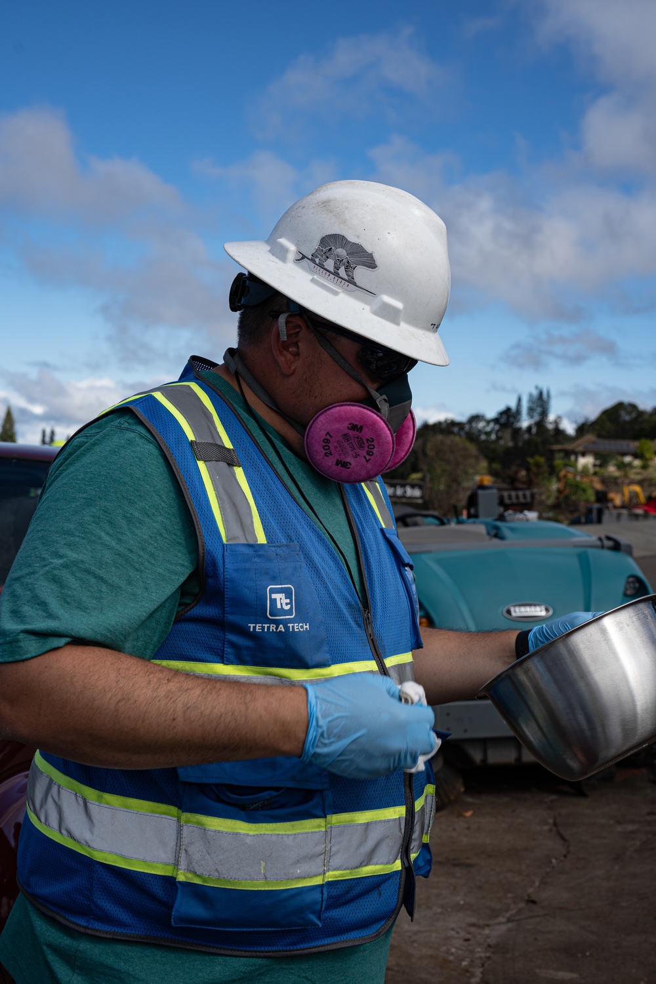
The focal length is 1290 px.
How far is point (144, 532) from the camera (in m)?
1.30
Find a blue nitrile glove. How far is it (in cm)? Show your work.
Position in the image: (365, 727)
Opposite edges: (308, 717), (433, 739)
Size in pixels = √((433 - 308)² + (739 - 717)²) = 127 px
Physical size ≈ 13.3 cm
Depth = focal length × physical size / size in pixels = 1290 × 13.3 / 127 = 135.1 cm
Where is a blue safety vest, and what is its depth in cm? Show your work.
Position in the image: (260, 807)
Opposite edges: (210, 364), (210, 950)
Size in pixels = 950 - 364 = 586 px
Physical size ≈ 62.4 cm
Depth = focal length × physical size / size in pixels = 1290 × 62.4 / 586 = 137.4 cm
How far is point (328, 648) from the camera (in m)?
1.42
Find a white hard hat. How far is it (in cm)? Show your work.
Position in the image: (360, 264)
Opposite edges: (226, 244), (447, 301)
Size in pixels = √((447 - 226)² + (301 - 244)²) = 228 px
Physical size ≈ 28.4 cm
Depth = focal length × physical size / size in pixels = 1290 × 28.4 / 228 = 160.7 cm
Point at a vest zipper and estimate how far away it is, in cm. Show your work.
Position in the image: (407, 777)
Opposite edges: (342, 485), (413, 919)
Size in pixels = √((413 - 342)² + (919 - 485)²) = 440 px
Physical size ≈ 51.3 cm
Depth = focal length × physical size / size in pixels = 1290 × 51.3 / 440 = 150.4 cm
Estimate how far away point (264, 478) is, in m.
1.45
